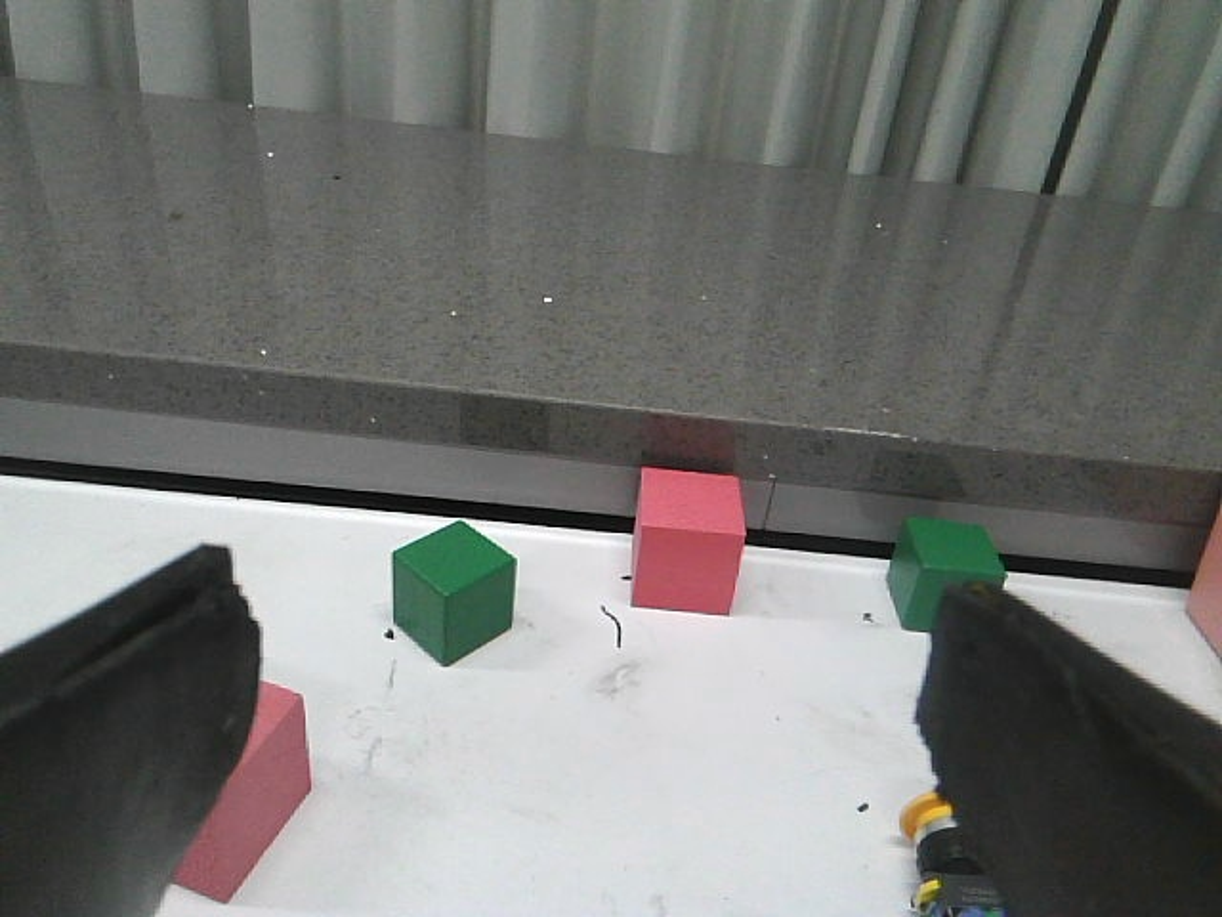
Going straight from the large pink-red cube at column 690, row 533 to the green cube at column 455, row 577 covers 13 centimeters.
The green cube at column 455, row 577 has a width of 7 centimeters.
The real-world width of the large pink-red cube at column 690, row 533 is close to 6 centimeters.
